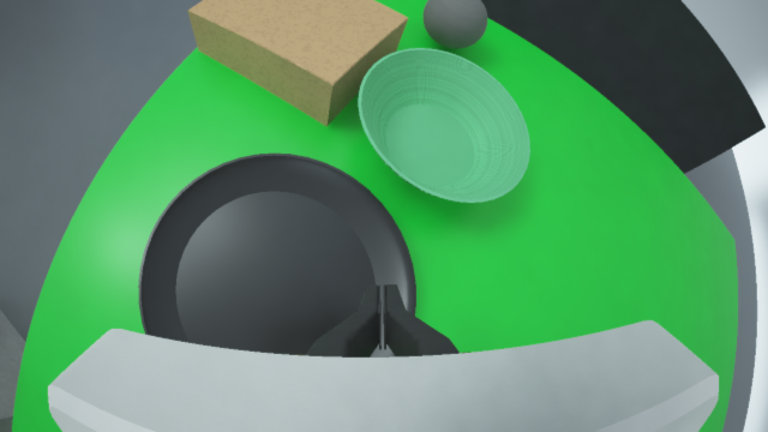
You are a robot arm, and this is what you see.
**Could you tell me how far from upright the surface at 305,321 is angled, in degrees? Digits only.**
90

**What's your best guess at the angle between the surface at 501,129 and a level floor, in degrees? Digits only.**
57

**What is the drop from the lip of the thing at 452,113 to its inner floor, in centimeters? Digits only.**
4.1

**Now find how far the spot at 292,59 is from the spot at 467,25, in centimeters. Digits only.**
16.9

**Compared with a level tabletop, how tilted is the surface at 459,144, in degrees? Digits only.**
0

